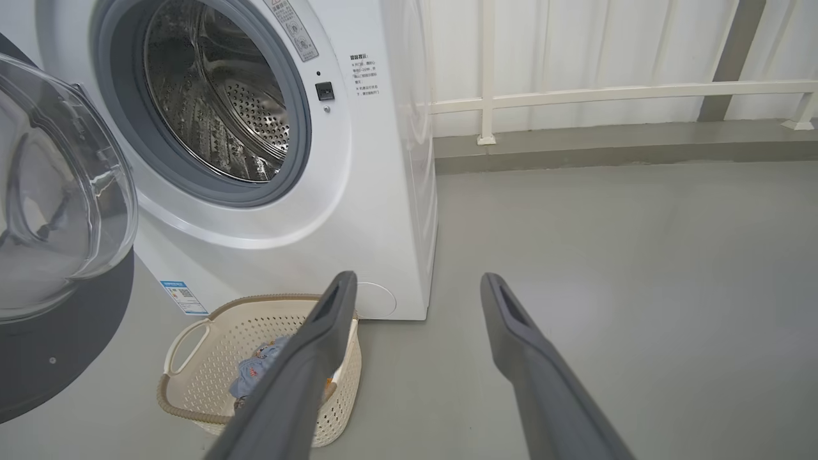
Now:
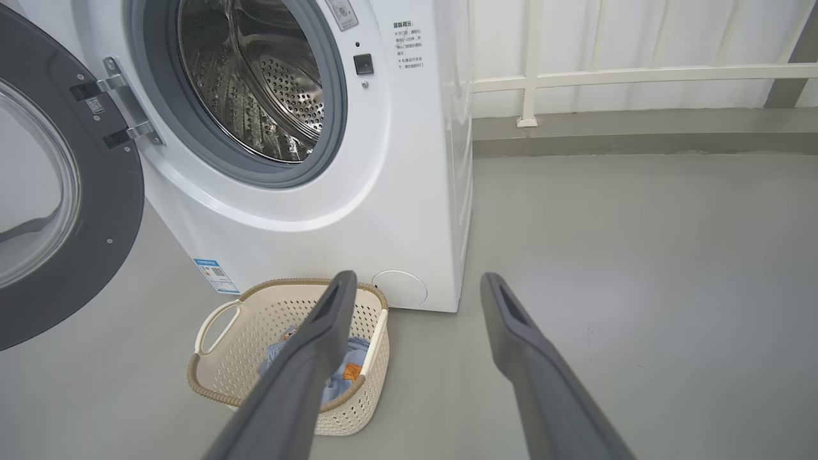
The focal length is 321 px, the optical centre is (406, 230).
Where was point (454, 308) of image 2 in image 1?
[422, 316]
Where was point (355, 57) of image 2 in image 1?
[317, 85]
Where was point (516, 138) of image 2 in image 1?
[476, 155]
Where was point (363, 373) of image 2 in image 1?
[334, 382]
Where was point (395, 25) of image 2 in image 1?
[351, 58]
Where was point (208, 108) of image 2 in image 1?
[174, 132]
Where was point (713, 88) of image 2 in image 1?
[651, 105]
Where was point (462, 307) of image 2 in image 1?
[431, 315]
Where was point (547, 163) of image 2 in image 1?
[507, 177]
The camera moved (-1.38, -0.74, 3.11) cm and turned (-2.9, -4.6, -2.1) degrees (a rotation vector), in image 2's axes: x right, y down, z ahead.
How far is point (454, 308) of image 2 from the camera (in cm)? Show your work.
In image 1: (422, 316)
Lens distortion: small
Without the rotation = (422, 316) rotated by (2.9, 4.6, 2.1) degrees = (445, 300)
Parallax in x = 445 - 454 = -9 px, too small to triangulate
Depth by eye ≈ 57.8 cm
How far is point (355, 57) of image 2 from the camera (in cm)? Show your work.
In image 1: (317, 85)
Lens distortion: small
Without the rotation = (317, 85) rotated by (2.9, 4.6, 2.1) degrees = (348, 65)
Parallax in y = 65 - 57 = 8 px, too small to triangulate
Depth by eye ≈ 36.4 cm
